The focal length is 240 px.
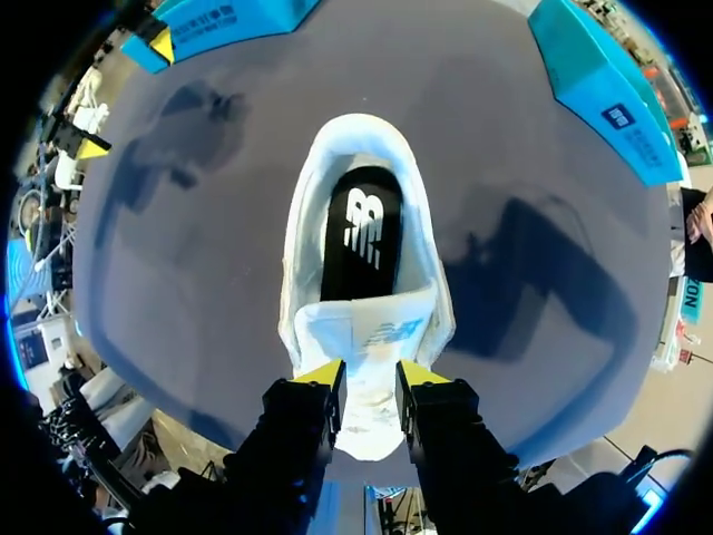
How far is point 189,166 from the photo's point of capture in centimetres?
20.1

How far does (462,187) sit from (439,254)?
0.242 ft

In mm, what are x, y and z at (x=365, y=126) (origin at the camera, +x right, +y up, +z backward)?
(-3, 72, -98)

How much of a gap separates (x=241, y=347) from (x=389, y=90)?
0.328m

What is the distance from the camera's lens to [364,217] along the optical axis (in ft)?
0.554

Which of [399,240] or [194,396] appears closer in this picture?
[399,240]

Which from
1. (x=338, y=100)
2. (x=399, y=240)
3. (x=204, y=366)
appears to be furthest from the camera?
(x=204, y=366)

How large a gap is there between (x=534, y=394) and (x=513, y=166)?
11.78 inches

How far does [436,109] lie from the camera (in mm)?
204

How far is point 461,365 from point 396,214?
17.5cm

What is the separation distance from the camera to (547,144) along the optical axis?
0.686 ft

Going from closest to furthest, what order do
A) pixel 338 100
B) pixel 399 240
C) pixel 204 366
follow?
1. pixel 399 240
2. pixel 338 100
3. pixel 204 366

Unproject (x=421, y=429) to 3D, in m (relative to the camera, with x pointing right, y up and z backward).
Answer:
(0.017, -0.053, -0.066)

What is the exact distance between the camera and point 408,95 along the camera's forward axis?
202 mm

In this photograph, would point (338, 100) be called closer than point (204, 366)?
Yes

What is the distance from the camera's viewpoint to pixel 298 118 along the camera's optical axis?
0.202 m

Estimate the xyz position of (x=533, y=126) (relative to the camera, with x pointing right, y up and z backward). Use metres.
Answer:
(0.210, 0.193, -0.207)

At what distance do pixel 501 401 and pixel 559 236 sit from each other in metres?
0.222

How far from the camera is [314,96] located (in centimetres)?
19.9

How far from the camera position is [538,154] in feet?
0.691

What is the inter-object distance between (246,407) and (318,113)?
0.353 meters

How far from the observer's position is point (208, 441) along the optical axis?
23.4cm
